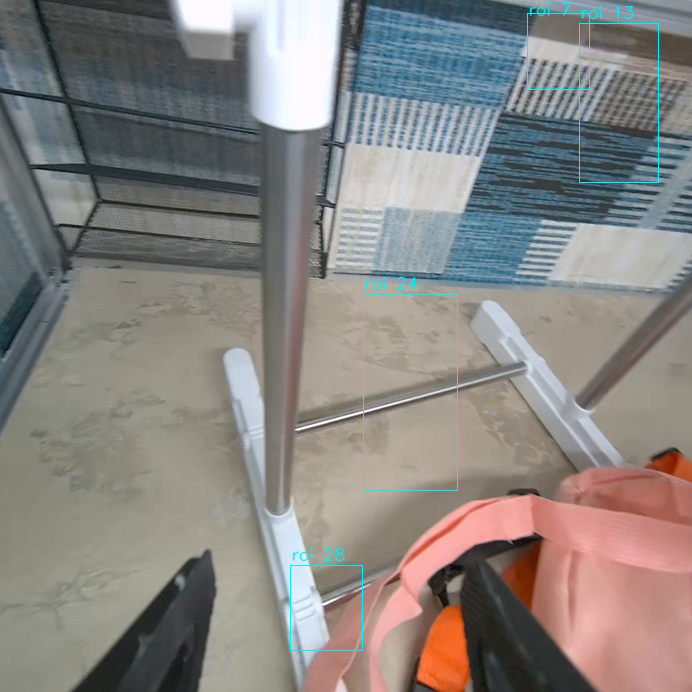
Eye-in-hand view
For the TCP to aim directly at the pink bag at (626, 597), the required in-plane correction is 22.3 cm to the right and 21.4 cm down.
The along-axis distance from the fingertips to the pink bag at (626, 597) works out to 13.9 cm.
